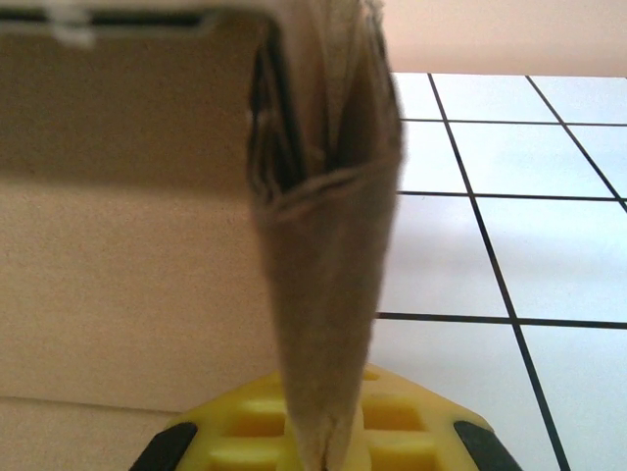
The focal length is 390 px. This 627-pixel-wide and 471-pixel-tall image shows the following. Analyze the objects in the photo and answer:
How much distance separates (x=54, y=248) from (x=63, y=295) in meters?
0.018

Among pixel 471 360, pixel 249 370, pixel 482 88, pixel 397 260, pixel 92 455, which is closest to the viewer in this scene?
pixel 249 370

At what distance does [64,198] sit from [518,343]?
19.5cm

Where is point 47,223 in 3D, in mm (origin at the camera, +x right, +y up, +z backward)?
(-65, 4, -93)

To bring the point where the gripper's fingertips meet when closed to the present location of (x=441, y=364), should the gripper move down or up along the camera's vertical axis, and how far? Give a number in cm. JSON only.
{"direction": "down", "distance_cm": 2.4}

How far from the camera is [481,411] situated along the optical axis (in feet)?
0.541

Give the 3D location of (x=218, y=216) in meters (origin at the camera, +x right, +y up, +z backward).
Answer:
(-0.021, 0.005, -0.087)

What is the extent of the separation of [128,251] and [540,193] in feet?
0.872

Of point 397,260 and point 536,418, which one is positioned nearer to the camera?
point 536,418

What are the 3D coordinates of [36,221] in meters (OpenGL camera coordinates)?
(-0.067, 0.004, -0.093)

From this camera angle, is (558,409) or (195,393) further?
(558,409)

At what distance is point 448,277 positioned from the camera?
0.708 ft

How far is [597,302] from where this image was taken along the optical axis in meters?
0.203

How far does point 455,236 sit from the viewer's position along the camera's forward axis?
23.8cm

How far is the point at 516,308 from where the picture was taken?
0.659 ft

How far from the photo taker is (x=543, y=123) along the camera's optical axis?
330mm

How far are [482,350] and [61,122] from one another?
0.613ft

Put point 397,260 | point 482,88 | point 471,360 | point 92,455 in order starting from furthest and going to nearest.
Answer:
point 482,88 → point 397,260 → point 471,360 → point 92,455

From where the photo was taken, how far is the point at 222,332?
113 millimetres

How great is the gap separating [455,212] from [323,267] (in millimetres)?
216

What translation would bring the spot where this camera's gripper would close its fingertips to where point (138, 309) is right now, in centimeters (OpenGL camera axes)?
(-5.2, 1.4, -1.7)

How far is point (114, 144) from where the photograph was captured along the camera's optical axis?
0.078 meters

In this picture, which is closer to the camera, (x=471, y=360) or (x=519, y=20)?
(x=471, y=360)

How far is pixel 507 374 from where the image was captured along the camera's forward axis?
17.7 centimetres

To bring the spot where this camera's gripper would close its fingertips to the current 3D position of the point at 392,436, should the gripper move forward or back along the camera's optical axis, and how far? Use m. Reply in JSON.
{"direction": "back", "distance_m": 0.034}

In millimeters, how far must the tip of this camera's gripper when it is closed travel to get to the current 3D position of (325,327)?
39

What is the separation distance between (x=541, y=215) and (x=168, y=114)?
250mm
